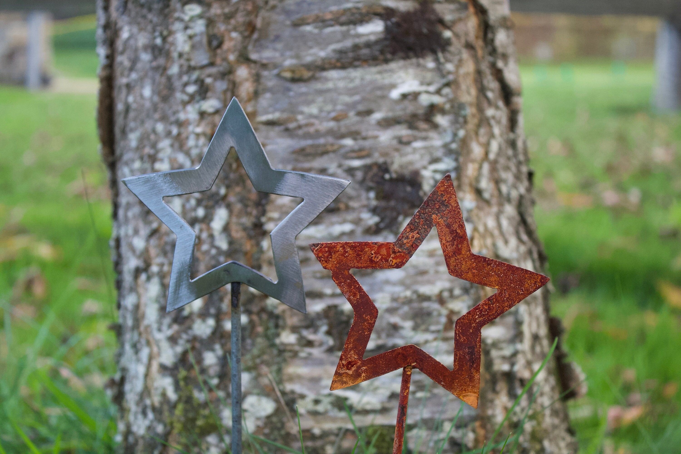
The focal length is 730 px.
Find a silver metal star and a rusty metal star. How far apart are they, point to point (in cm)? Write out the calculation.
Silver metal star: at (261, 182), depth ~ 35.3 cm
Rusty metal star: at (457, 266), depth ~ 35.4 cm
Offset in the image plane ~ 10.3 cm
Depth offset = 35.4 - 35.3 = 0.1 cm
Total distance = sqrt(offset in the image plane**2 + depth offset**2) = sqrt(10.3**2 + 0.1**2) = 10.3 cm
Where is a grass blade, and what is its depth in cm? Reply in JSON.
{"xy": [524, 391], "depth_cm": 38.9}
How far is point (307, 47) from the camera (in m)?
0.438
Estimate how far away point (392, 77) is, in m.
0.442
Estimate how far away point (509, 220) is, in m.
0.479
